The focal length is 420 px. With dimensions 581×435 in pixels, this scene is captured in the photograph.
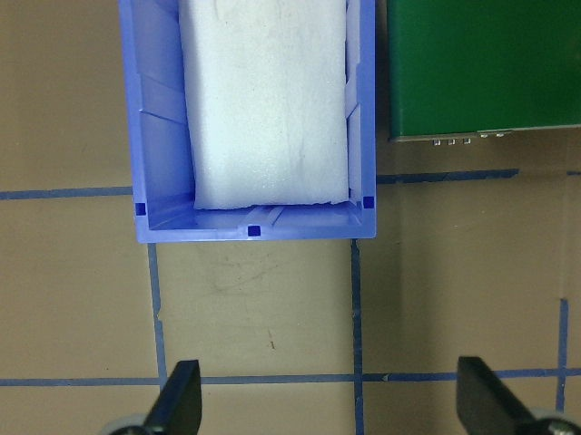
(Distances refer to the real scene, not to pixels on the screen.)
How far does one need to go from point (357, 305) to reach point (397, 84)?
0.251 m

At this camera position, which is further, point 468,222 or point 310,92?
point 468,222

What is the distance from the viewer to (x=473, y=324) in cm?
49.3

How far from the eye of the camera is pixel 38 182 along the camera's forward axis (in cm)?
49.5

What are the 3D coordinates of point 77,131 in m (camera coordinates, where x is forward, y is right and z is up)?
(0.485, -0.248, 0.101)

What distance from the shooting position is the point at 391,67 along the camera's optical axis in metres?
0.397

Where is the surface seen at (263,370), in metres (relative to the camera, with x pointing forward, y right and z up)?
(0.512, -0.036, -0.184)

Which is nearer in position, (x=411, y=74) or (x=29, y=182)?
(x=411, y=74)

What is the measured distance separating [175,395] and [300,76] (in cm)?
37.2

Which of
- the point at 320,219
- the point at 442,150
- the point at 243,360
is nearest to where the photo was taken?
the point at 320,219

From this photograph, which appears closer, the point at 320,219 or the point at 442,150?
the point at 320,219

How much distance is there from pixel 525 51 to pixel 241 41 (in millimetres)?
270

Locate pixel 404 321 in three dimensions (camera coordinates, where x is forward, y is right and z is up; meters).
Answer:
(0.496, 0.131, -0.121)

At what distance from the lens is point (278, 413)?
51.8cm

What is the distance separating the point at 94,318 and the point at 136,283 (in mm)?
71

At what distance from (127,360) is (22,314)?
0.141 m

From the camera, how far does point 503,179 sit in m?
0.470

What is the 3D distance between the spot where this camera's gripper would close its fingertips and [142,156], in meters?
0.256

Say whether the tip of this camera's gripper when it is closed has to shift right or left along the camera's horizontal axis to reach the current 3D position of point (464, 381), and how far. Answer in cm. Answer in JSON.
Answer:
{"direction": "right", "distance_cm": 4.4}

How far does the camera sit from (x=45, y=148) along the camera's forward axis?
48.9 cm

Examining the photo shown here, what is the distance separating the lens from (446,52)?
387mm

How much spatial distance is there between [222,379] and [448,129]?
1.260 feet

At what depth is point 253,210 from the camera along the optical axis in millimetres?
444

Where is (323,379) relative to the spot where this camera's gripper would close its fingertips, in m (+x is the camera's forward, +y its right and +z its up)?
(0.350, 0.025, -0.137)

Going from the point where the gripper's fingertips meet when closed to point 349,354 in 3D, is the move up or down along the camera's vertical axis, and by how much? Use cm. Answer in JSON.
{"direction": "down", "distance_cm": 10.5}

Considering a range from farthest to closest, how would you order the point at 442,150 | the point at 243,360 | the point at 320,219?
the point at 243,360 → the point at 442,150 → the point at 320,219

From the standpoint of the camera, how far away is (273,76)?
1.425 ft
